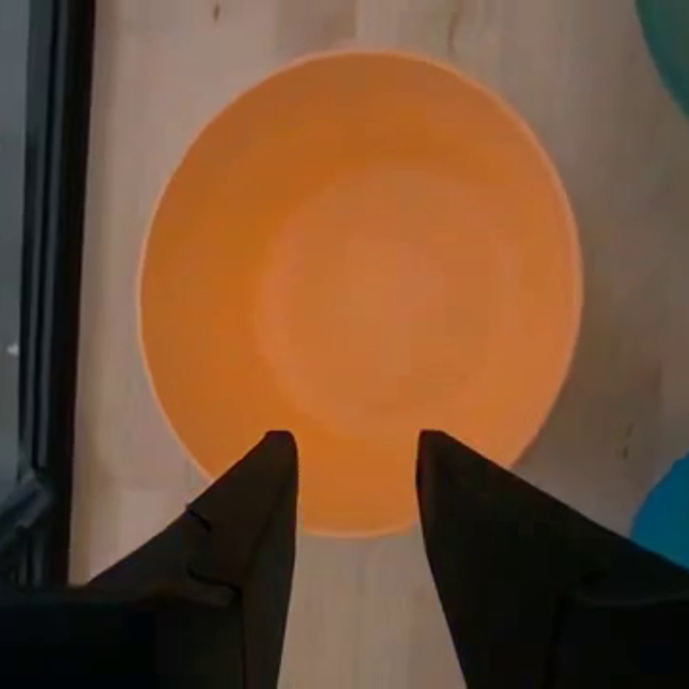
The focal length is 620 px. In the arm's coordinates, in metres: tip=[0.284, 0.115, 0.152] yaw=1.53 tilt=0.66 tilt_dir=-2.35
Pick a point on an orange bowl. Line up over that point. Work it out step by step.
Orange bowl: at (362, 268)
Going straight down, the gripper lands at: (505, 429)
Gap right in the image ~ -0.069 m
Gap up in the image ~ 0.068 m
Image right, in the arm's axes = (cos(yaw), sin(yaw)) = (cos(1.53), sin(1.53)) = (0.041, 0.999)
Image up, in the arm's axes = (-sin(yaw), cos(yaw)) = (-0.999, 0.041)
Move = gap right * image right + gap up * image up = -0.069 * (0.041, 0.999) + 0.068 * (-0.999, 0.041) = (-0.071, -0.066) m
Goal = tip + move = (0.284, 0.115) + (-0.071, -0.066) = (0.213, 0.049) m
Length of the move = sqrt((-0.071)**2 + (-0.066)**2) = 0.097 m
Lined up before the move (within 0.02 m)? 0.097 >= 0.02, so no
